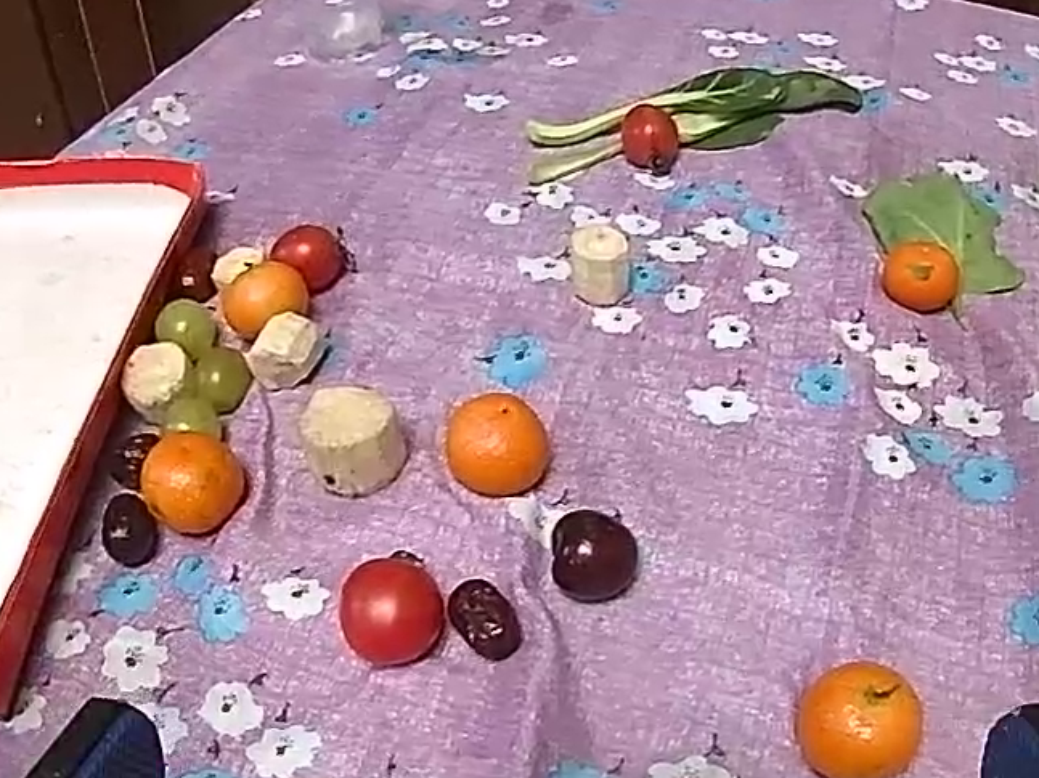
**Question:** Which side of the dark plum needs a block so the lone orange at 859,725 can't slide sideways into it, right or left, from the camera's view?
**Answer:** right

**Question:** If you stuck a marker halfway between the lone orange at 859,725 and the dark plum, which side of the marker would the dark plum be on, left or right?
**Answer:** left

